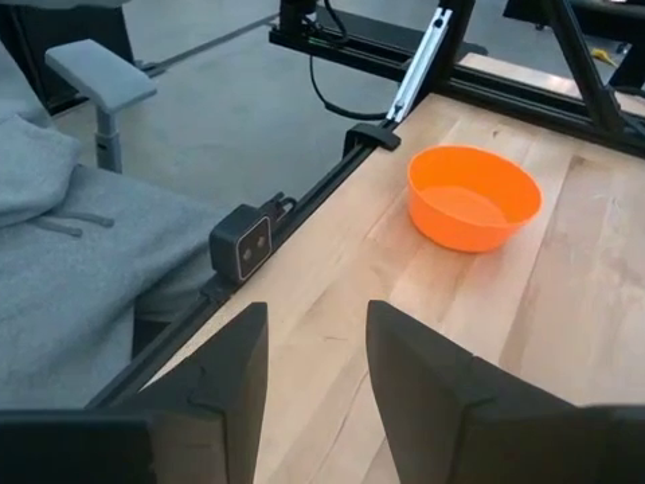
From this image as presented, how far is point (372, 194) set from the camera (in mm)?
462

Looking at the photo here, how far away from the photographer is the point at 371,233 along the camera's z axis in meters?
0.420

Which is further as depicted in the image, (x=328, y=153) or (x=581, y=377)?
(x=328, y=153)

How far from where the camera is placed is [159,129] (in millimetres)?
2001

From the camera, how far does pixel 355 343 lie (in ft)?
1.087

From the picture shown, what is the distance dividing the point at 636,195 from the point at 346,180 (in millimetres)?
315

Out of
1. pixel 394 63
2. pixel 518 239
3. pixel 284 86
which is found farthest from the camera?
pixel 284 86

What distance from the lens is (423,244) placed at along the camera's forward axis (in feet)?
1.365

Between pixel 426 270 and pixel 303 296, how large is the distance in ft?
0.374

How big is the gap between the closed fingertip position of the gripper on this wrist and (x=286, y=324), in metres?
0.232

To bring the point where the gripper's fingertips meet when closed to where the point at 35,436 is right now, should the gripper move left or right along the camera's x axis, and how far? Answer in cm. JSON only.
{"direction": "left", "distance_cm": 2.2}

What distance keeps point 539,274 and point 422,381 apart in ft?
1.213

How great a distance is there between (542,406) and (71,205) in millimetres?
700

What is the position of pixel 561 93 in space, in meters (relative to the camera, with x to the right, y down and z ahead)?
(0.323, -0.202, 0.630)

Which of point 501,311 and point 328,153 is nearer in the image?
point 501,311

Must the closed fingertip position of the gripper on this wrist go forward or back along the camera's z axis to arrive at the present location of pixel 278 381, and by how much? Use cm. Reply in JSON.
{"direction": "forward", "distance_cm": 19.3}

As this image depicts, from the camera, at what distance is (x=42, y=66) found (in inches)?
67.58

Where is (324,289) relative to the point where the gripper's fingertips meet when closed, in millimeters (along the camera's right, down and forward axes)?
(1, 20, 255)

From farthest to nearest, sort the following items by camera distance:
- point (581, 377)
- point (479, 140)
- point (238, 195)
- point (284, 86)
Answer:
point (284, 86) → point (238, 195) → point (479, 140) → point (581, 377)

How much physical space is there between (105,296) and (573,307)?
0.515 m

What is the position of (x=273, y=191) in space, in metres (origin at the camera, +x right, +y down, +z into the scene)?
(-0.200, -0.200, 1.742)

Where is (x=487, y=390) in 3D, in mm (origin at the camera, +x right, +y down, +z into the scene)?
(24, 22, 66)

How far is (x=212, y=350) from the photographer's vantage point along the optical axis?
0.074 meters

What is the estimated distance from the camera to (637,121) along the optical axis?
587 mm

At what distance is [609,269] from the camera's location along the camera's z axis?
1.368 ft

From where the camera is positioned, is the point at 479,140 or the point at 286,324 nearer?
the point at 286,324

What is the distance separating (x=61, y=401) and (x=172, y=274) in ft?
0.764
